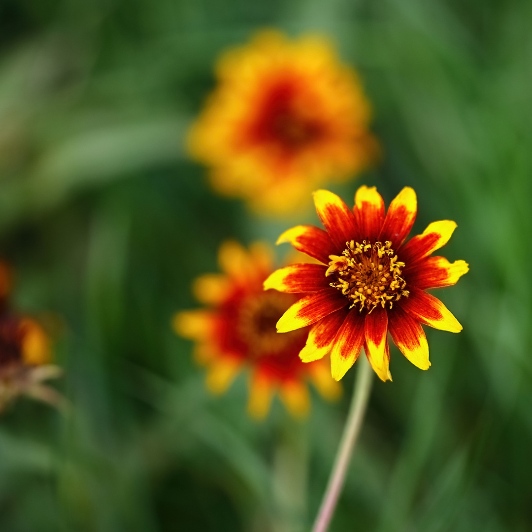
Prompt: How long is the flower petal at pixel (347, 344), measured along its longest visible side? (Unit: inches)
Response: Roughly 0.5 in at its longest.

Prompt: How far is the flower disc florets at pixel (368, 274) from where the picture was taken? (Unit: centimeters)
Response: The camera is 18.1 cm from the flower disc florets at pixel (368, 274).

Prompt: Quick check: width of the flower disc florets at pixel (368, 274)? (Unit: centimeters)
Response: About 1.6 cm, judging by the image.

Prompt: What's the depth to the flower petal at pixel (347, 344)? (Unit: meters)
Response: It's about 0.168 m away.

